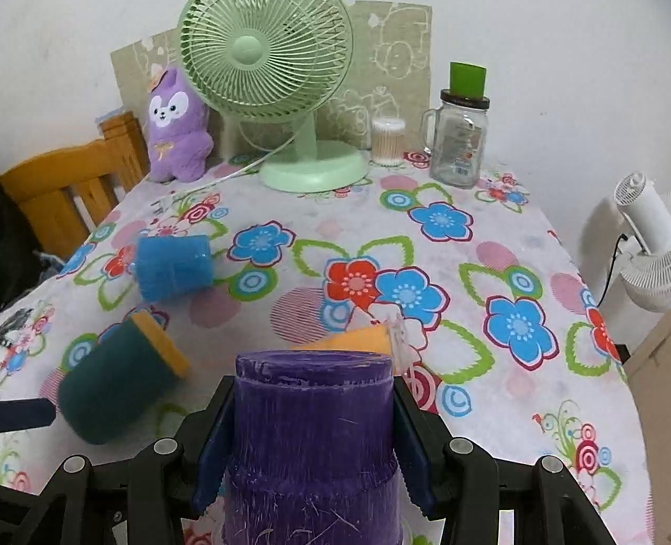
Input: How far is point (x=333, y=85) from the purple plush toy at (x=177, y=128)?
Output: 11.4 in.
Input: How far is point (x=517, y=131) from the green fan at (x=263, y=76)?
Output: 18.9 in.
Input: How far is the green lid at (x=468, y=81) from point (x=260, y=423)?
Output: 18.0 in.
